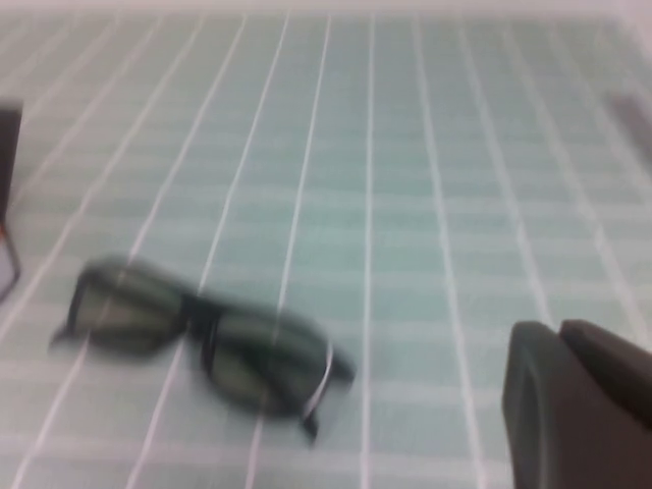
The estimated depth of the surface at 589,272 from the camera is 36.4 centimeters.
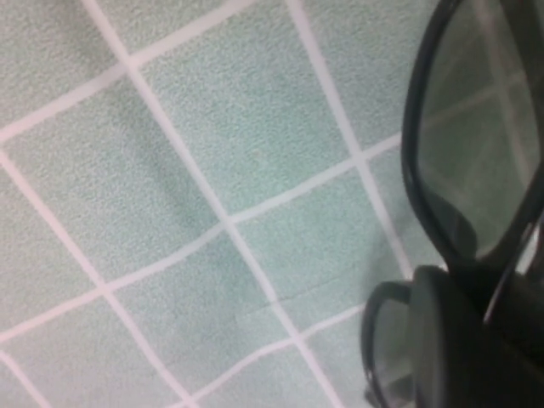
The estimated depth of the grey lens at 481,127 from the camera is 13.7 centimeters.
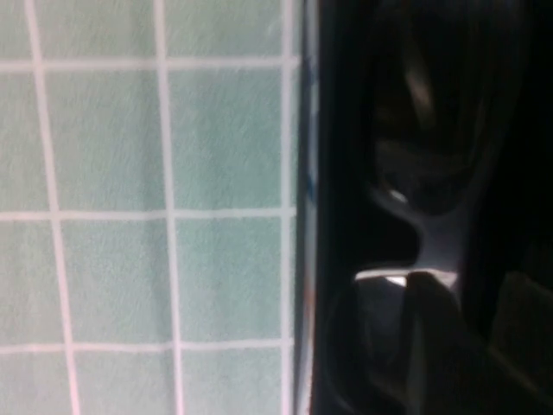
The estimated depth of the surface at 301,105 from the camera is 17.0 centimeters.
